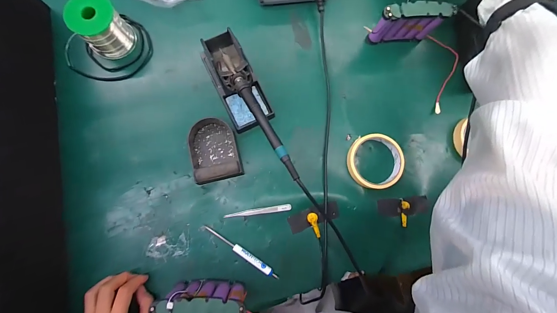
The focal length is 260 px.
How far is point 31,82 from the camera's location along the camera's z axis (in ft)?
1.252

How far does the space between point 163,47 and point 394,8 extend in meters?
0.383

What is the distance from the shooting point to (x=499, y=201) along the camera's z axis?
0.755ft

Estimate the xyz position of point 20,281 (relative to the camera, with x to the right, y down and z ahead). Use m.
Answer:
(-0.326, 0.159, 0.334)

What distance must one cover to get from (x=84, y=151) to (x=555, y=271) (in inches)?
22.10

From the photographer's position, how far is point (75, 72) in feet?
1.443

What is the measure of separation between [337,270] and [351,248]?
0.041 meters

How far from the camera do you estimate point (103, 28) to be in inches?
15.82

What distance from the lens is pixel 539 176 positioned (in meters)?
0.227

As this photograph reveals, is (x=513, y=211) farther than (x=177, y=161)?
No

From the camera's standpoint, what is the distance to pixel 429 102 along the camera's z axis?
0.477 m

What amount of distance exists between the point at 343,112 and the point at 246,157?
183 millimetres

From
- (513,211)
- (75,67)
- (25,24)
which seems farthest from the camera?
(75,67)

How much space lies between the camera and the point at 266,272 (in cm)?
41.1

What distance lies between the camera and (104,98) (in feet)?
1.433

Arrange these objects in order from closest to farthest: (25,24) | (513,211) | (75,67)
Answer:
(513,211)
(25,24)
(75,67)

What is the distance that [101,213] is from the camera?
0.415m

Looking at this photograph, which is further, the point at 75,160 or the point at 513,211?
the point at 75,160

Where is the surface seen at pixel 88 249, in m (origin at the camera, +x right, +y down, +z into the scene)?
(-0.290, 0.142, 0.402)

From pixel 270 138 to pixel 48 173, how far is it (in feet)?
1.125

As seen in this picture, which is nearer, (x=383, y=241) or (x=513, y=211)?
(x=513, y=211)

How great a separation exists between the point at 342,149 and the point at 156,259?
348 mm

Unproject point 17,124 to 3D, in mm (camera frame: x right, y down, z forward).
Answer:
(-348, -43, 352)
